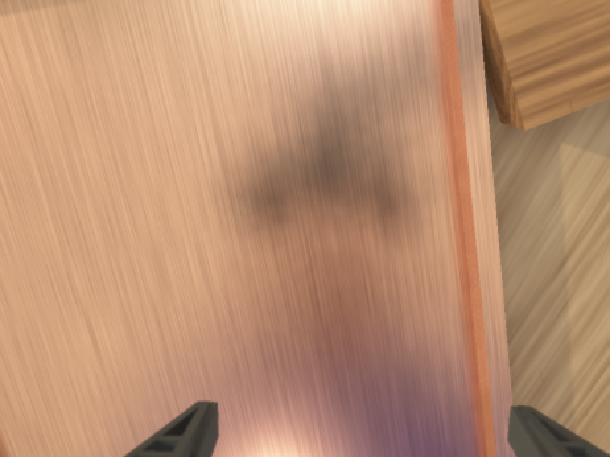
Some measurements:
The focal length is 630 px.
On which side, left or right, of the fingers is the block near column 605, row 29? right
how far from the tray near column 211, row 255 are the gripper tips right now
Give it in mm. 110
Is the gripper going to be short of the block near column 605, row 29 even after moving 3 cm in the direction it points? yes
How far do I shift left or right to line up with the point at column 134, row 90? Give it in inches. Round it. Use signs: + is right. -3
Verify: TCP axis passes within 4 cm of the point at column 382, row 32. no
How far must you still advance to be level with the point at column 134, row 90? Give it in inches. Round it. 4
